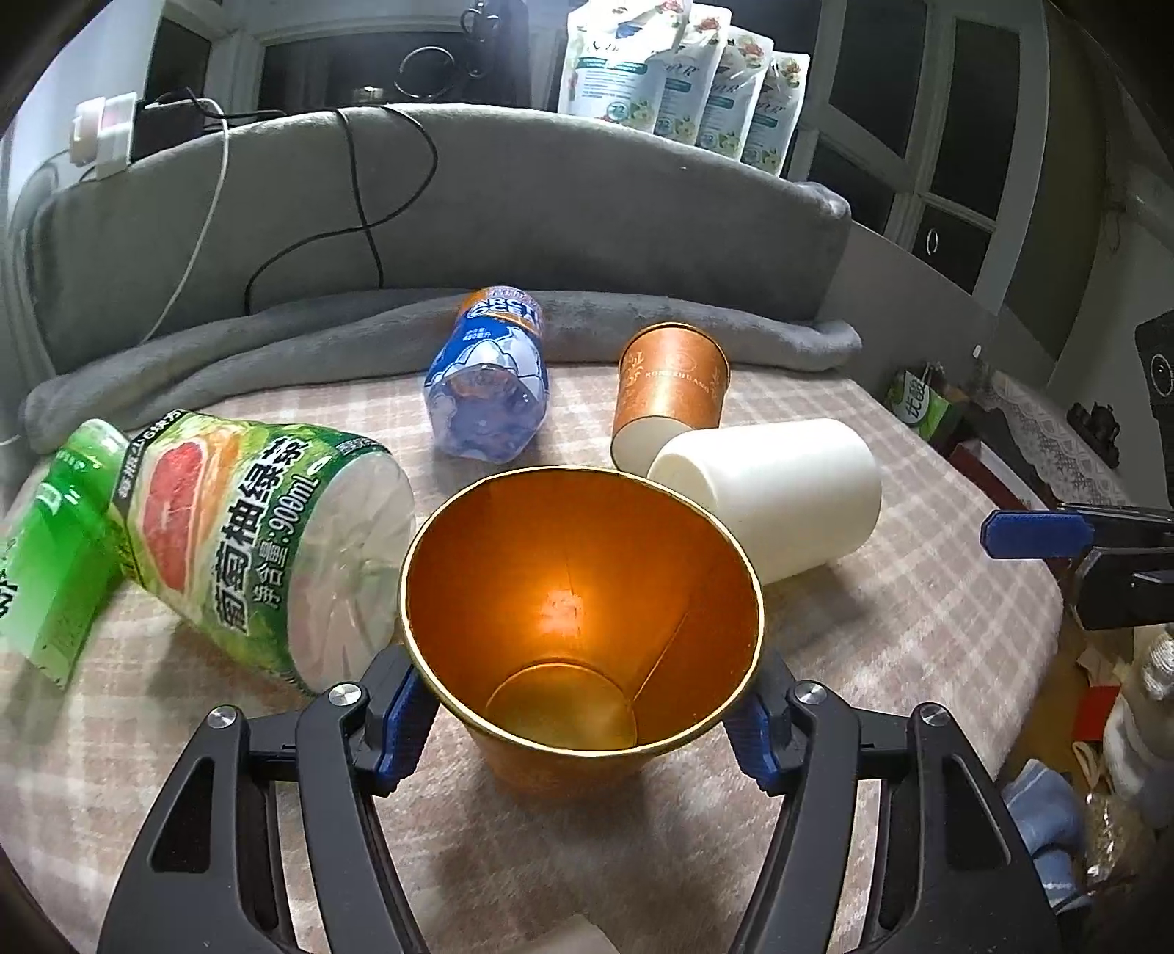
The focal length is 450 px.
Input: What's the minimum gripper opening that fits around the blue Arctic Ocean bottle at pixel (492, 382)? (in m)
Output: It measures about 0.060 m.
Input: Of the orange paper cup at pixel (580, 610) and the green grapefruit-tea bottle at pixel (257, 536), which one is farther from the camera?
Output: My answer is the orange paper cup.
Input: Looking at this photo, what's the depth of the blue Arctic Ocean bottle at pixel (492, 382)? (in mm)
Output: Roughly 205 mm from the viewpoint.
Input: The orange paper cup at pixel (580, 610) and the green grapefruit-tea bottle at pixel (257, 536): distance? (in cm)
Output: ~9.1 cm
